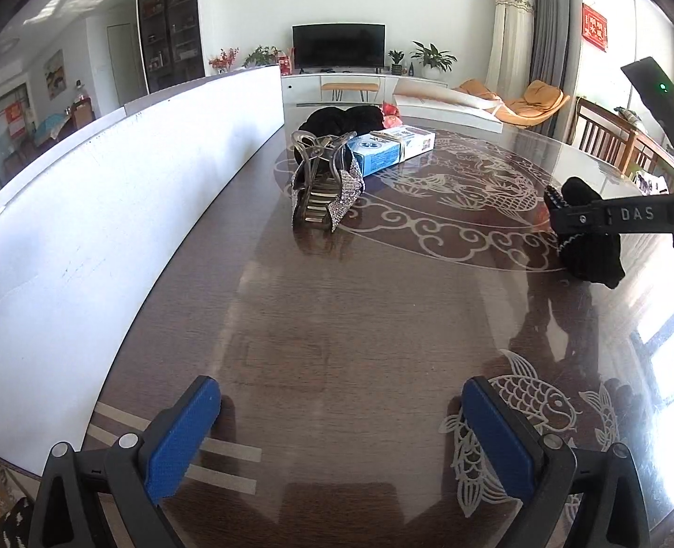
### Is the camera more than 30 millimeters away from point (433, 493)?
yes

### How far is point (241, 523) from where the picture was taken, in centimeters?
7.3 centimeters

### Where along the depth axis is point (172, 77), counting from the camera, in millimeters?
2373 millimeters

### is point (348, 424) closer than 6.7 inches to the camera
yes

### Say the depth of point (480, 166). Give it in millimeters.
298 millimeters

